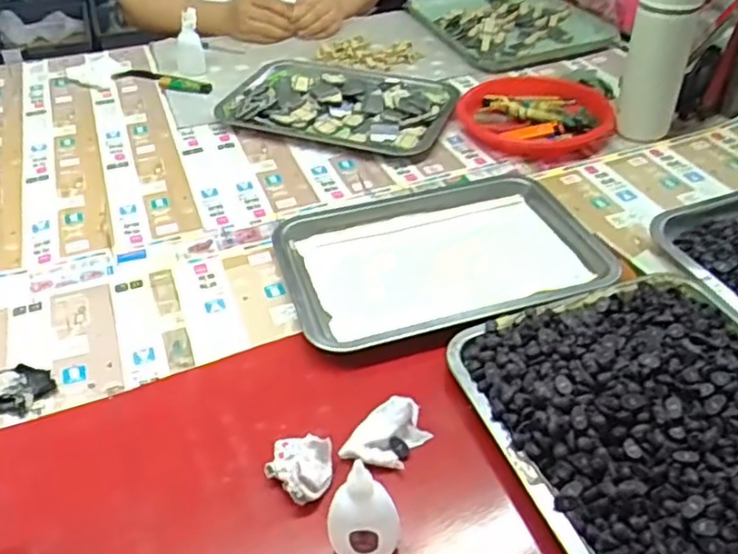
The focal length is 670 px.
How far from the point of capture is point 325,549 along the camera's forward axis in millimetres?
451

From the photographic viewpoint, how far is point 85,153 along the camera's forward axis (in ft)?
2.870

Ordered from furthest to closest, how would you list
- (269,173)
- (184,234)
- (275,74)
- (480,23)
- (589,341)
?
(480,23)
(275,74)
(269,173)
(184,234)
(589,341)

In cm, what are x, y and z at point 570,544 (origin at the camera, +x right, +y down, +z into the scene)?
(13.0, 17.2, 43.2)

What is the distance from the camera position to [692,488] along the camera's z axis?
449 millimetres

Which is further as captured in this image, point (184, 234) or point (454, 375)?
point (184, 234)

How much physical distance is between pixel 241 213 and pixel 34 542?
1.334 feet

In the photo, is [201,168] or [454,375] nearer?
[454,375]

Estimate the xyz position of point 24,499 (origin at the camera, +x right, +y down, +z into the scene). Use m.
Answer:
(-0.251, 0.162, 0.490)

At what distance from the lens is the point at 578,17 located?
110.0 centimetres

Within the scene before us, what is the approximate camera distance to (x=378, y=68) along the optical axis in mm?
1042

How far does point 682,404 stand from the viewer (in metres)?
0.483

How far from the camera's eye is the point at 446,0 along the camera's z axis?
1205 mm

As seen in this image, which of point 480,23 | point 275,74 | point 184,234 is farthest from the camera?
point 480,23

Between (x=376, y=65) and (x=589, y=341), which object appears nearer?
(x=589, y=341)

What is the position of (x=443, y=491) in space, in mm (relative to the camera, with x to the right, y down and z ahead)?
(54, 156, 488)

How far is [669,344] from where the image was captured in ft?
1.708

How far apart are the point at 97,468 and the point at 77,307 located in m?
0.199

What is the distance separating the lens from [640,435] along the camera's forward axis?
476 millimetres

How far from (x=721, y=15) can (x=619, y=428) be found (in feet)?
2.088

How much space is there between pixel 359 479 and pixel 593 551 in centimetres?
16.2

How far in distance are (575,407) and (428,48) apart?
767mm

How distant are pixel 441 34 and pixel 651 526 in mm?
891
